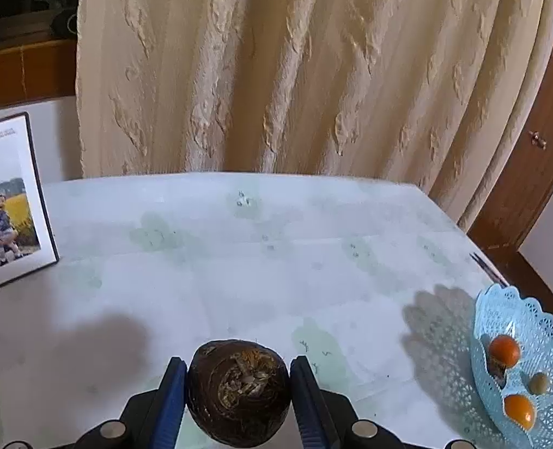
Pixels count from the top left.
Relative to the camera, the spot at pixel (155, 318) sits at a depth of 9.6 inches.
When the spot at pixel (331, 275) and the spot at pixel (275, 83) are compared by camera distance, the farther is the spot at pixel (275, 83).
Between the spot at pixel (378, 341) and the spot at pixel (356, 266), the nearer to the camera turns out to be the spot at pixel (378, 341).
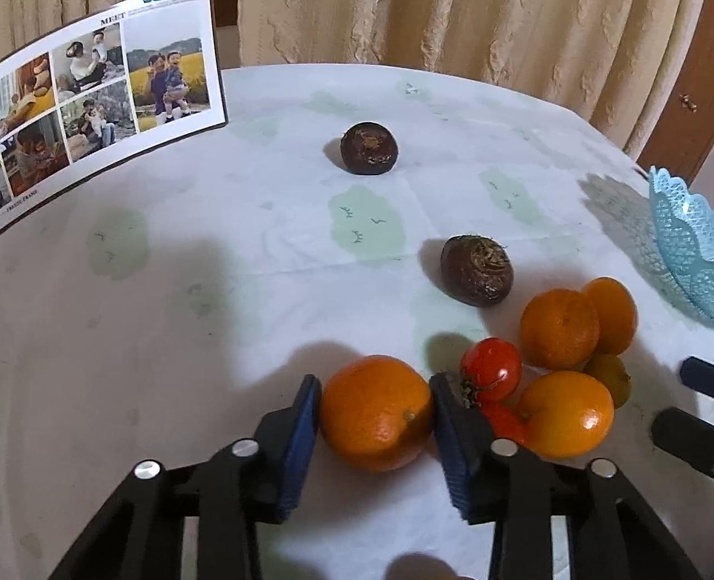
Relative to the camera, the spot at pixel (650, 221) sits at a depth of 10.4 inches.
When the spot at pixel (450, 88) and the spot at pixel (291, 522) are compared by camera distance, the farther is the spot at pixel (450, 88).
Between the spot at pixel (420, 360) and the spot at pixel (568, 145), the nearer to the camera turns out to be the spot at pixel (420, 360).
